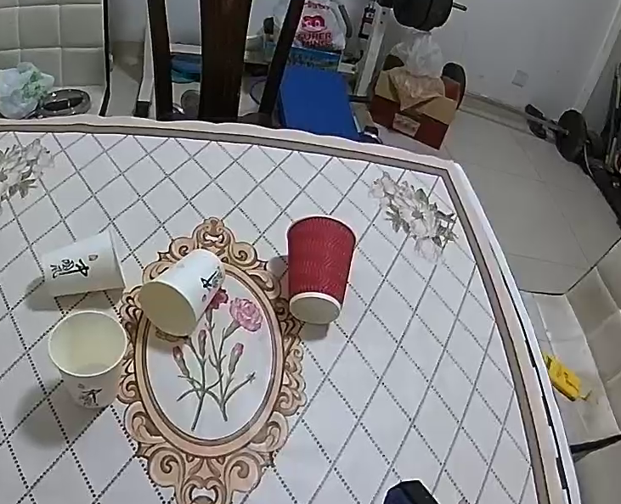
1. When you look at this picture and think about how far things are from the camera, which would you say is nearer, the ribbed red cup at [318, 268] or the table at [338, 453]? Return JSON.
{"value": "table"}
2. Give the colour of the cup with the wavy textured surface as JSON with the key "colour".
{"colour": "red"}
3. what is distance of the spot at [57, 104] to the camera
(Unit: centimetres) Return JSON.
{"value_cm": 130.8}
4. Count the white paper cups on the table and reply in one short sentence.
There are three white paper cups on the table.
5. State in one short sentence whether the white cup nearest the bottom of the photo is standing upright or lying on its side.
It is standing upright.
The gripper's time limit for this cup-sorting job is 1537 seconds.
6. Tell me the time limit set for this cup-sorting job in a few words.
1537 seconds
